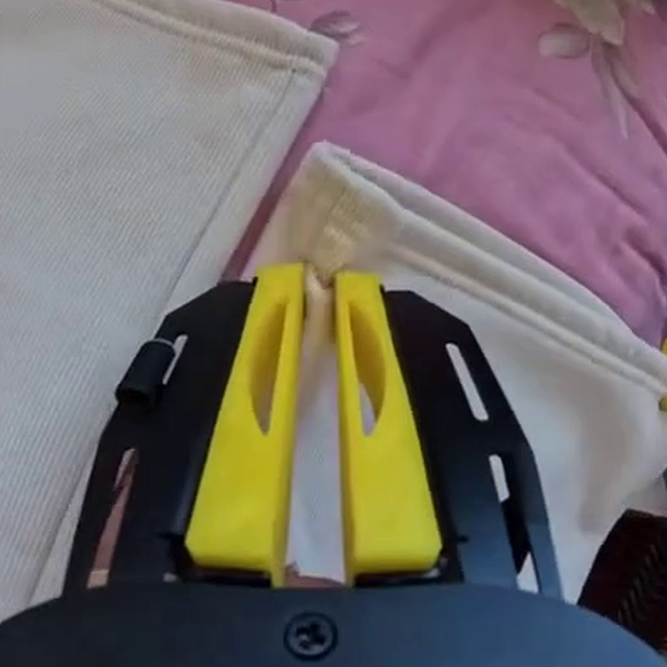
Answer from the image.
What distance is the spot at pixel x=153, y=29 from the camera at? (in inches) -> 7.2 inches
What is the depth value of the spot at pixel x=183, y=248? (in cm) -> 18.2 centimetres
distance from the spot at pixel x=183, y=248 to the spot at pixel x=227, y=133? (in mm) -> 55 millimetres
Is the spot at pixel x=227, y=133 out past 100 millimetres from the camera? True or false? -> true
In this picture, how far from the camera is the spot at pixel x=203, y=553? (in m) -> 0.064 metres
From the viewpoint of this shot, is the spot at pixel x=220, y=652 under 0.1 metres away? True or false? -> true
